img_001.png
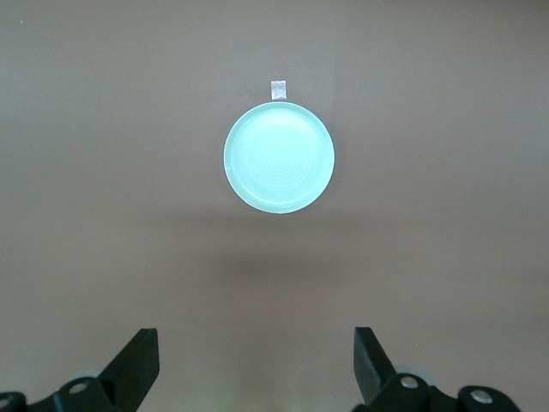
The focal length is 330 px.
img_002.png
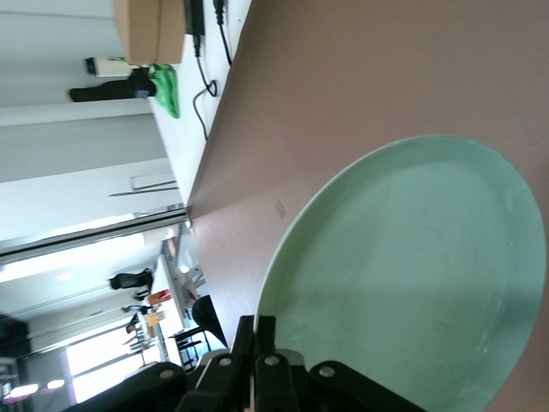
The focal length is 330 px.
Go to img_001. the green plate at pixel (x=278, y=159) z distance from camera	572 mm
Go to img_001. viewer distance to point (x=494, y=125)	559 mm
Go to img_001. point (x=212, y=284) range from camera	618 mm
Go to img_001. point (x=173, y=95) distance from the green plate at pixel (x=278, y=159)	205 mm
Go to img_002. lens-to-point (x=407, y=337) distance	198 mm
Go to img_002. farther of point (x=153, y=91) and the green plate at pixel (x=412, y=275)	point (x=153, y=91)
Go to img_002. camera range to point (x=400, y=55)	300 mm
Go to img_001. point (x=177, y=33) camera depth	534 mm
